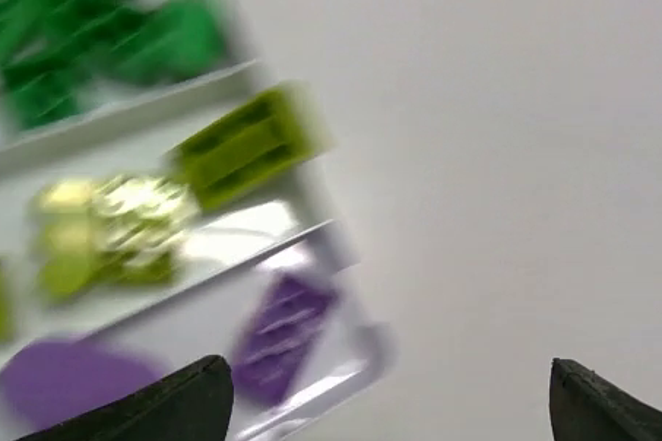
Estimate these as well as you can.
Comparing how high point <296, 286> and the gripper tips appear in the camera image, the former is higher.
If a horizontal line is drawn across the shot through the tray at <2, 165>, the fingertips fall below it.
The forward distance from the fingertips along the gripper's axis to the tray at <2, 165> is 0.113 meters.
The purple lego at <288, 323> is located 0.135 meters from the end effector's fingertips.
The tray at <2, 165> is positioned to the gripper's left.
